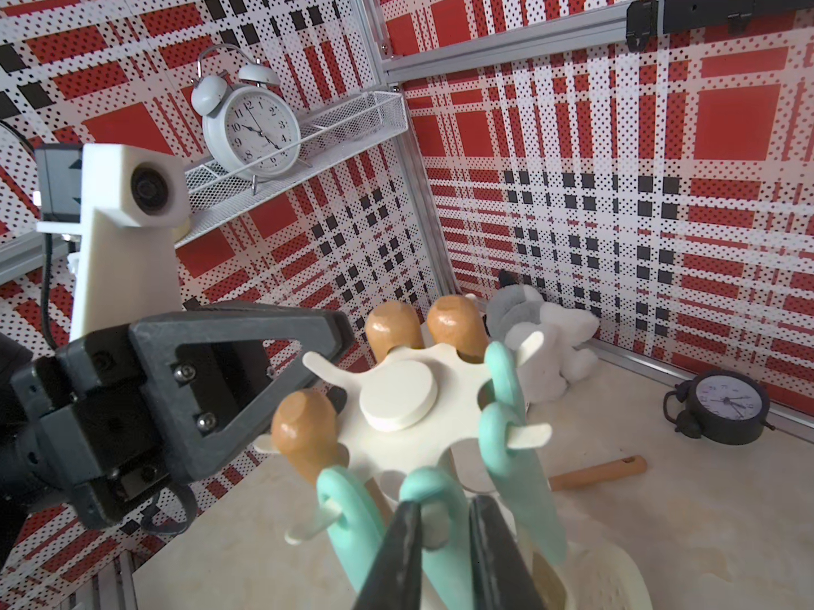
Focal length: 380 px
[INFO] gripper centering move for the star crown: 0.016 metres to the left, 0.004 metres up
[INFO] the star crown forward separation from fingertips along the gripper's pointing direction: 0.045 metres
